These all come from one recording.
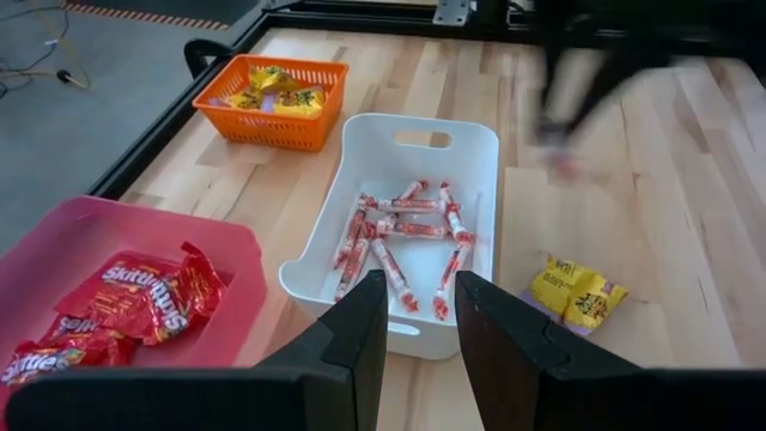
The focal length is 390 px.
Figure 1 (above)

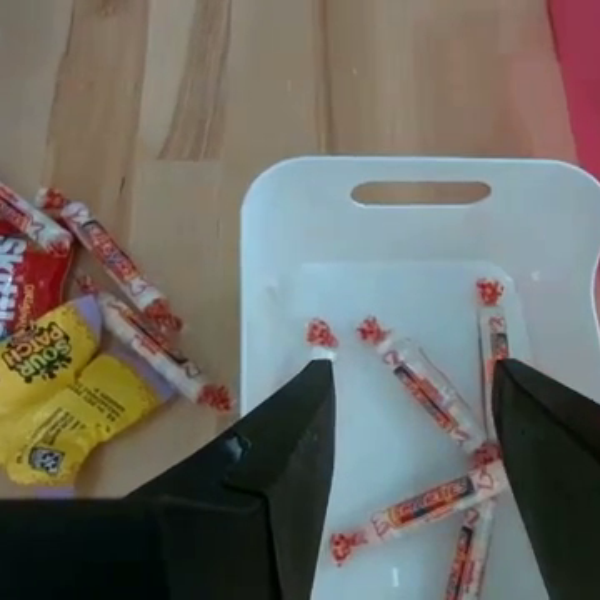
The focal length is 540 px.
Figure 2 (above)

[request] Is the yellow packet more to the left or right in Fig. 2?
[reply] left
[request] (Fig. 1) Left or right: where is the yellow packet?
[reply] right
